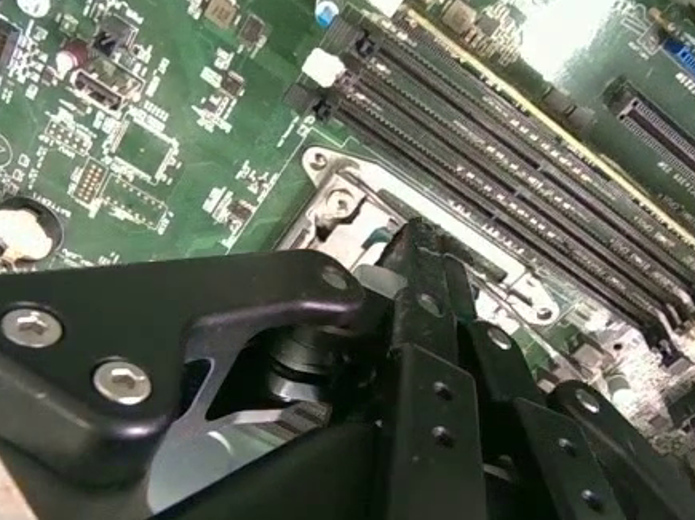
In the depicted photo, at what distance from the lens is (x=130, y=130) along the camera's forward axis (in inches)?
7.76

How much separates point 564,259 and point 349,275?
0.109 meters

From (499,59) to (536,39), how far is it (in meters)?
0.011

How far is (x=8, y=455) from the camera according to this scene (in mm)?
68

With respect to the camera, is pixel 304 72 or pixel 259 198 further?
pixel 259 198

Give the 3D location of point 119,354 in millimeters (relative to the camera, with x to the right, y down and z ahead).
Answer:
(-26, 11, 74)

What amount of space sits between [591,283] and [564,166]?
42mm

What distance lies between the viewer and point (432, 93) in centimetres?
17.7

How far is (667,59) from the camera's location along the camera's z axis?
0.171m

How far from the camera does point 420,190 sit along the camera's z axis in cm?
19.8

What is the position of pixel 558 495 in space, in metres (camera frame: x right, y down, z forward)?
(0.027, 0.030, 0.078)

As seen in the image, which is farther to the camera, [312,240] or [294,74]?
[312,240]

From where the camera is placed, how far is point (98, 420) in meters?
0.066

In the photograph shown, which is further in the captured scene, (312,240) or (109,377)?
(312,240)

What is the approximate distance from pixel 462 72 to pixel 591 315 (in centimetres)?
9.8

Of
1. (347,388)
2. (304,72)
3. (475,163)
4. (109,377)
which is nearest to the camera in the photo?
(109,377)

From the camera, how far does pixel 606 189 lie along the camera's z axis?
191 mm

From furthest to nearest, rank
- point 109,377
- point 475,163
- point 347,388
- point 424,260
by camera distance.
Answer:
1. point 475,163
2. point 424,260
3. point 347,388
4. point 109,377

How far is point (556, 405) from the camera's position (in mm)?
112

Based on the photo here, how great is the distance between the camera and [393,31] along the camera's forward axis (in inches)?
6.75

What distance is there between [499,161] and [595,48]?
4.0 centimetres

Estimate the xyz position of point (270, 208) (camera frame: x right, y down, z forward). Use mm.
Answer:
(-24, -16, 206)
